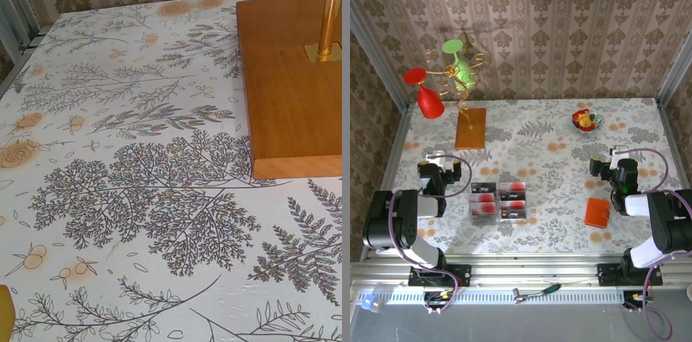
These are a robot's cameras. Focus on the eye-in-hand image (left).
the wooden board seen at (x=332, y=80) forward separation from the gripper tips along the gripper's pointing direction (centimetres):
16.3
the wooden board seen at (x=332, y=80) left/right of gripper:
right
